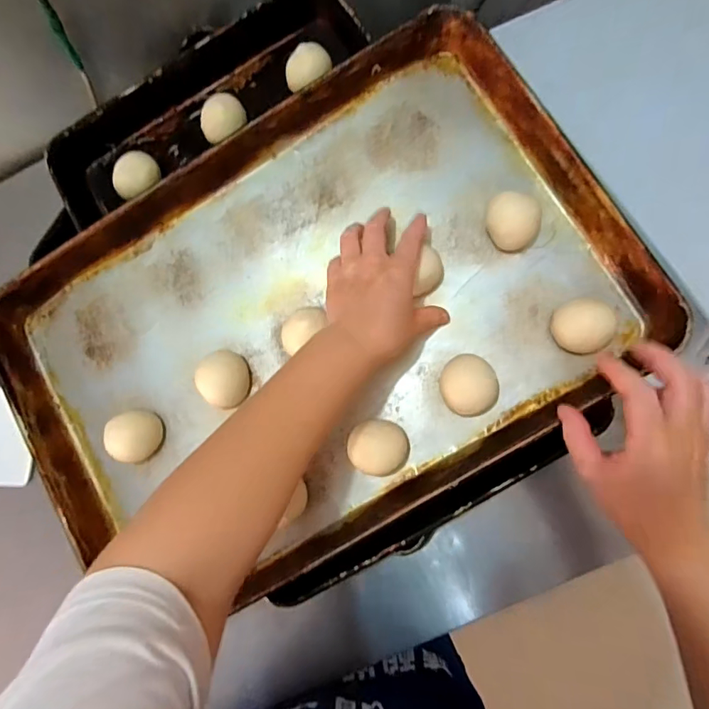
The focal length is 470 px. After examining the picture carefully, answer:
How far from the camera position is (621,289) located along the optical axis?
0.462 meters

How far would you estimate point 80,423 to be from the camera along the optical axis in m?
0.521

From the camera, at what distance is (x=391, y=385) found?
483 millimetres

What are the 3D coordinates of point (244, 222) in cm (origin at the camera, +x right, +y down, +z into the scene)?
(-12.1, -14.5, 51.8)

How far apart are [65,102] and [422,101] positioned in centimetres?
50.7

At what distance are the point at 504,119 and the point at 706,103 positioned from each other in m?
0.293

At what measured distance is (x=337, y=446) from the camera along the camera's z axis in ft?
1.585

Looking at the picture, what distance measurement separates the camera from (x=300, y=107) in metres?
0.488

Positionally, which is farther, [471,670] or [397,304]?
[471,670]

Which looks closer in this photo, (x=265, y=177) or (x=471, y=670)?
(x=265, y=177)

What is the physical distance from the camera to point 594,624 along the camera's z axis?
129.0cm

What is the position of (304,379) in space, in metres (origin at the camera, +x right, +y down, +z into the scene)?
(-0.038, 0.018, 0.351)

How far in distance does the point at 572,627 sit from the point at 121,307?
1.430 meters

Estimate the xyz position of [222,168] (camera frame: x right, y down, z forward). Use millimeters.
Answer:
(-142, -200, 506)

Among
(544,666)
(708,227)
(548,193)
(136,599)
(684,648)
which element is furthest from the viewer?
(544,666)

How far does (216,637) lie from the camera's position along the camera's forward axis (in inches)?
11.21

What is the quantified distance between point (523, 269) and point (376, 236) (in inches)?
6.15

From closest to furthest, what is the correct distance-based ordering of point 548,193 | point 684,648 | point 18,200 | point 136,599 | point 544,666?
point 136,599, point 684,648, point 548,193, point 18,200, point 544,666

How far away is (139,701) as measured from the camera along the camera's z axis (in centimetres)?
21.6

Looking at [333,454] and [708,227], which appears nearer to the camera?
[333,454]

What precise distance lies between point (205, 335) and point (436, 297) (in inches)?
9.78

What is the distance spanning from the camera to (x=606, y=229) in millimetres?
446

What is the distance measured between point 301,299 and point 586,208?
29.5 cm
